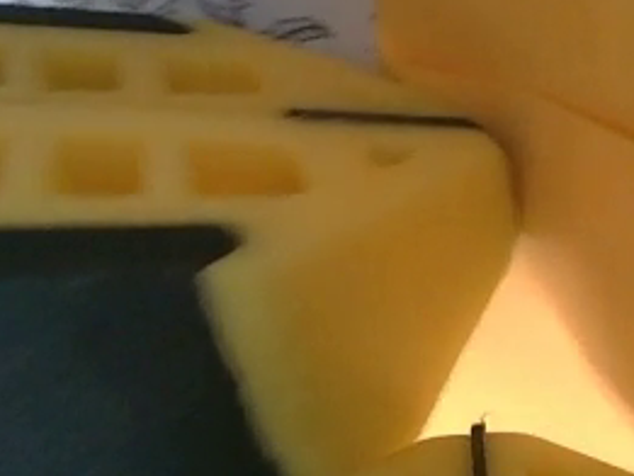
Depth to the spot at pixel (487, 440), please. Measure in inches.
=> About 3.4 in
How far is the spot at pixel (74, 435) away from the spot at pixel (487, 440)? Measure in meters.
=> About 0.036 m
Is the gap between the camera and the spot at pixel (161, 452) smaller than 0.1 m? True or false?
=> True
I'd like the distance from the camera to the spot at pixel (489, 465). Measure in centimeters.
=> About 8.3 cm
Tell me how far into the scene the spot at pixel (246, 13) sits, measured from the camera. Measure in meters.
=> About 0.122 m
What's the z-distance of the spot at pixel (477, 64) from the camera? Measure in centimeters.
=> About 9.7 cm
